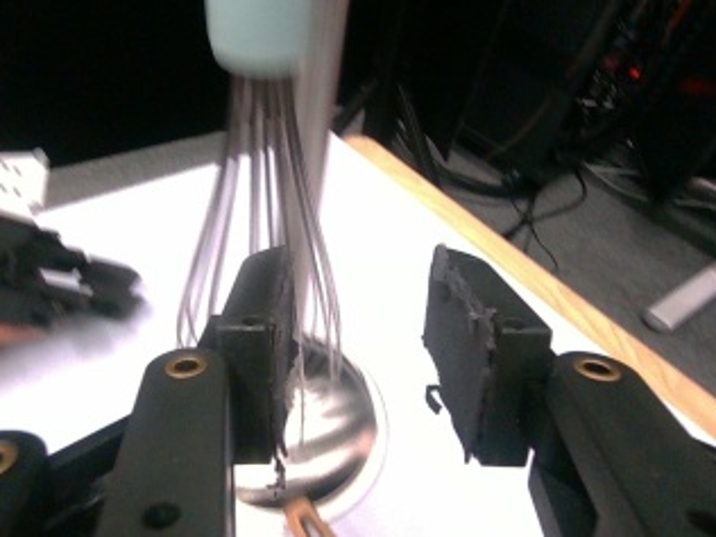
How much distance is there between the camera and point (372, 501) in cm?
30.7

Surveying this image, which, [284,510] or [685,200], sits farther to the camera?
[685,200]

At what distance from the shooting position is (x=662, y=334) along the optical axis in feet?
4.443

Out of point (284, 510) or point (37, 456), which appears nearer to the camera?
point (37, 456)

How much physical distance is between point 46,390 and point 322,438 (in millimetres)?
191

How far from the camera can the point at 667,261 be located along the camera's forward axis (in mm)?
1574

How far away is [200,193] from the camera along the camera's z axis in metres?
0.487

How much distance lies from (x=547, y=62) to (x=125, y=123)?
1.153 m

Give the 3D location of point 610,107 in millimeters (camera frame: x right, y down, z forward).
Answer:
(834, -536, 1712)

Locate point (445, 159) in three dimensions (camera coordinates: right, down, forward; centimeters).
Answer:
(28.8, -36.6, 168.8)

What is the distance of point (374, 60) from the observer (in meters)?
1.400

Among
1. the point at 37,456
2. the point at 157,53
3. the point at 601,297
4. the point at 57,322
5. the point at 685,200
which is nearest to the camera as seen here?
the point at 37,456

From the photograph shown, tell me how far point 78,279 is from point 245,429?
0.331 m

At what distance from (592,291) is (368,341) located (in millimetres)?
1219

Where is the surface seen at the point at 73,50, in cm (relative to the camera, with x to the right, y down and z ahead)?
(-65.2, -50.0, 106.5)

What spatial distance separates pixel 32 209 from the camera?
0.252 metres

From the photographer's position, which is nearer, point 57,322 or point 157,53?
point 57,322

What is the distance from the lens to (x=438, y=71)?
151.2 centimetres

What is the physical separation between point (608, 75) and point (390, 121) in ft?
2.453

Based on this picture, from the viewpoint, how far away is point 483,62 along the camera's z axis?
1.439 meters

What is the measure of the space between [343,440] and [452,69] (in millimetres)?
1371

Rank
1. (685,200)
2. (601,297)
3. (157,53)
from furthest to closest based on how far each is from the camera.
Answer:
(685,200) → (601,297) → (157,53)

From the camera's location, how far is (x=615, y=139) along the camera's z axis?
1.917 metres
